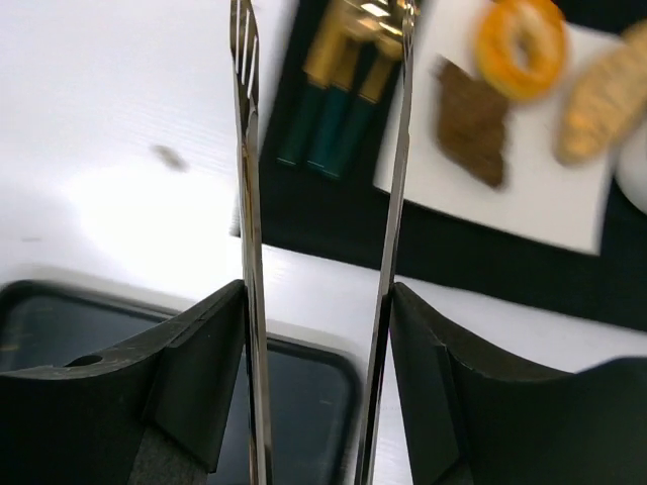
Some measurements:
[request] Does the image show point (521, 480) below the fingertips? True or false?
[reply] True.
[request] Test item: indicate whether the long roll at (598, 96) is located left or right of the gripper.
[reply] Easy: right.
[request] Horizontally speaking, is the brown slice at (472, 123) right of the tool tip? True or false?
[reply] True
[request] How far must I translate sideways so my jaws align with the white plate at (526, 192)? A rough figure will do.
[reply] 19 cm to the right, roughly.
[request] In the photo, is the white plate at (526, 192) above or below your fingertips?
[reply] In the photo, the white plate at (526, 192) is above the fingertips.
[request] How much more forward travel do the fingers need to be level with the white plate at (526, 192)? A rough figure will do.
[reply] 19 cm.
